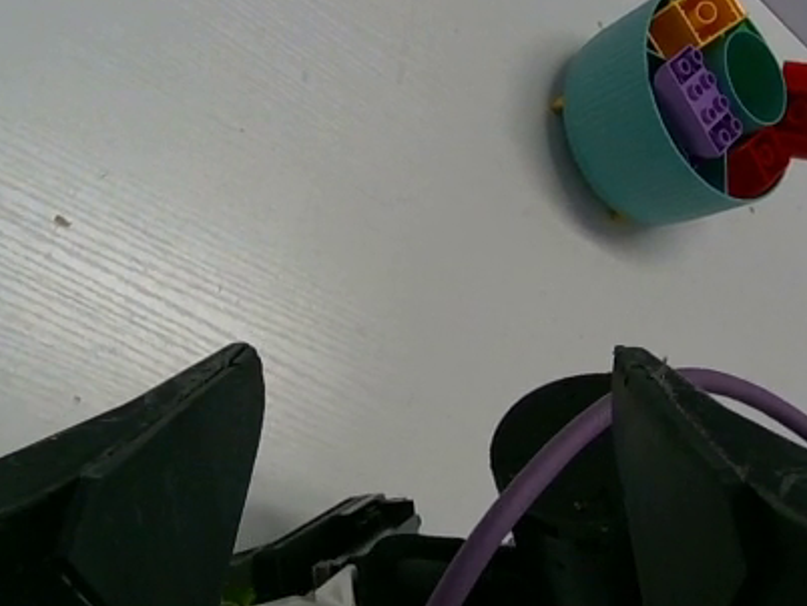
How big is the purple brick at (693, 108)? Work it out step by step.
True size ≈ 6.3 cm
Edges: (667, 62), (720, 154)
Size in the image = √((720 − 667)² + (154 − 62)²) = 106 px
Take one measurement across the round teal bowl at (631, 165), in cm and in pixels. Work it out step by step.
True size ≈ 13.5 cm
Edges: (615, 22), (677, 222)
Size in the image = √((677 − 615)² + (222 − 22)²) = 209 px
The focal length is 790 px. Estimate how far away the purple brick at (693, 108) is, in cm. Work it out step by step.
Distance from the camera = focal length × true size ÷ size in the image = 790 × 6.3 ÷ 106 = 47.0 cm
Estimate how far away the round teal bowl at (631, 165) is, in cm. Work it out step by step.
Distance from the camera = focal length × true size ÷ size in the image = 790 × 13.5 ÷ 209 = 51.0 cm
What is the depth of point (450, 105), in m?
0.50
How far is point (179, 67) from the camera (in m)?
0.40
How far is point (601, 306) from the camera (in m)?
0.54
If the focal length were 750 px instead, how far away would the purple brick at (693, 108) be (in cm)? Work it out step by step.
Distance from the camera = focal length × true size ÷ size in the image = 750 × 6.3 ÷ 106 = 44.6 cm
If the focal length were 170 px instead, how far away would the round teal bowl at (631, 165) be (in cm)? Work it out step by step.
Distance from the camera = focal length × true size ÷ size in the image = 170 × 13.5 ÷ 209 = 11.0 cm
